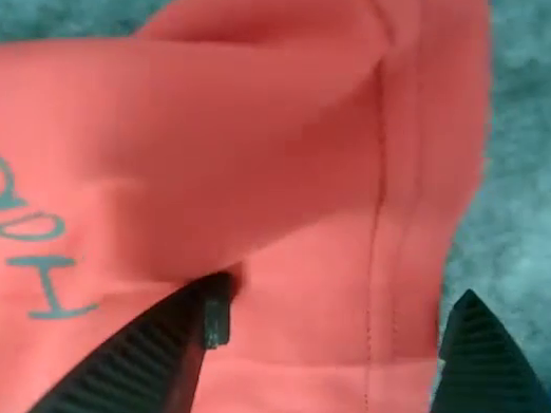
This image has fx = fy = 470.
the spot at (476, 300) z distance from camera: 11 centimetres
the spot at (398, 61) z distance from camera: 8 centimetres
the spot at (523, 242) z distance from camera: 11 centimetres
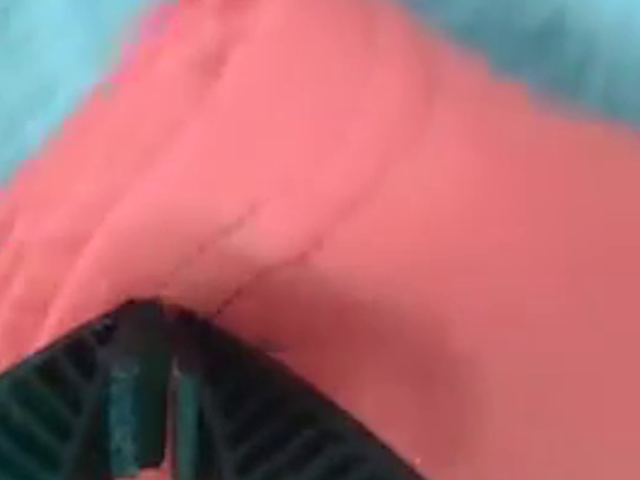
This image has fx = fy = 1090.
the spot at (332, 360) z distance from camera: 13 centimetres
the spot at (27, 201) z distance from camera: 13 centimetres
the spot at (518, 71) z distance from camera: 13 centimetres
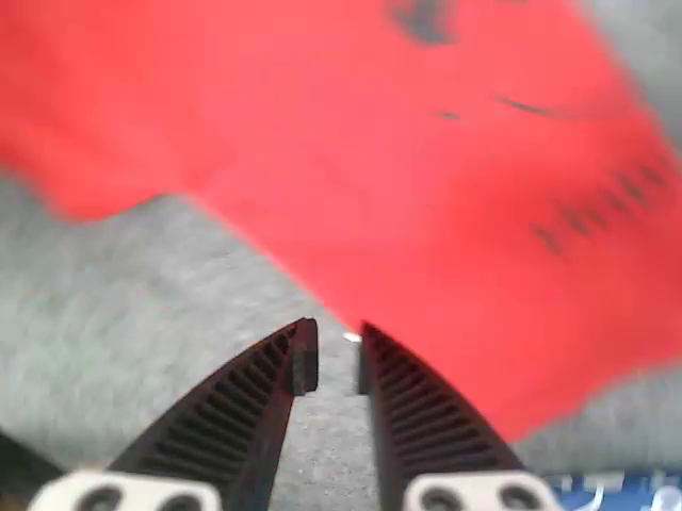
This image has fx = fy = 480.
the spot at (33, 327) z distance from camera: 22 centimetres
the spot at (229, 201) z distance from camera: 20 centimetres
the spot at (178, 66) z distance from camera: 18 centimetres
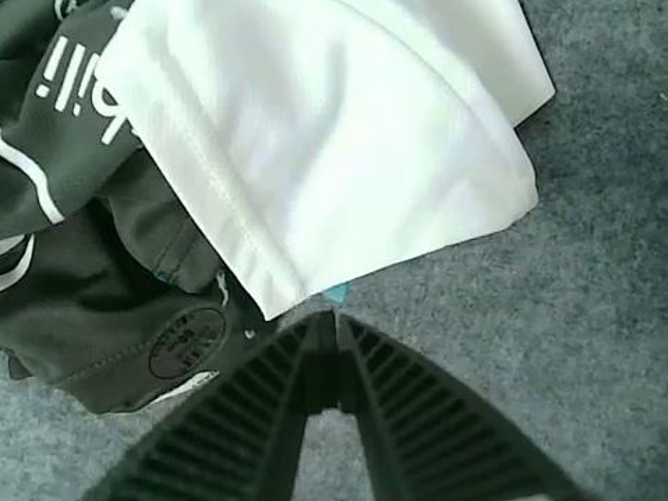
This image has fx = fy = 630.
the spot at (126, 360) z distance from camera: 23 centimetres
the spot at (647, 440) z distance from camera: 24 centimetres
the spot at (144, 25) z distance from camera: 16 centimetres
